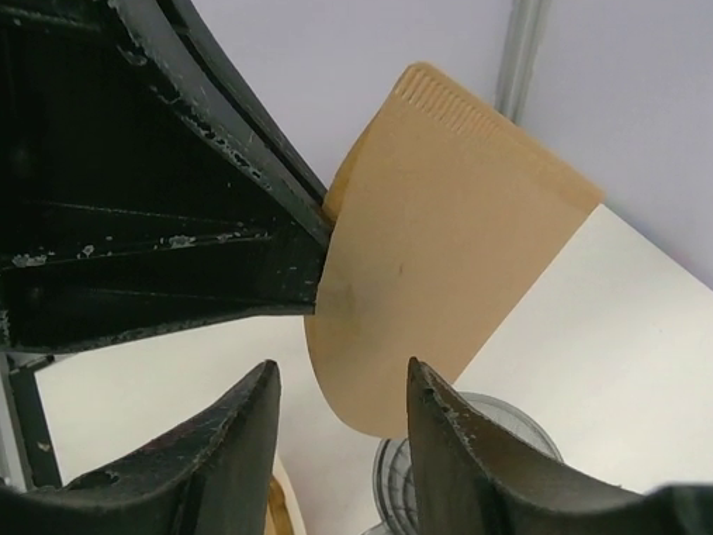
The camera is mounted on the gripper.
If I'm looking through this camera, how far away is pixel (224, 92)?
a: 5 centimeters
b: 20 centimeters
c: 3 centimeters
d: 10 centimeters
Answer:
d
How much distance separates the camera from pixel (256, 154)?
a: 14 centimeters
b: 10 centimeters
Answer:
b
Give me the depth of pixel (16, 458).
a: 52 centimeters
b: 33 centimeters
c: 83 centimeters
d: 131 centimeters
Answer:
a
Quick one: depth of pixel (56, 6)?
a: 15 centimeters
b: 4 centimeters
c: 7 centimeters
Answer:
c
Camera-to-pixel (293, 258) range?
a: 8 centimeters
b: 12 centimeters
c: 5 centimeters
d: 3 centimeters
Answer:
b
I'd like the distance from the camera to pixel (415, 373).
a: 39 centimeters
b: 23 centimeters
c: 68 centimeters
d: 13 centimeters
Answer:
d
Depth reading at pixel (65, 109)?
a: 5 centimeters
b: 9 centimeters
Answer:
b
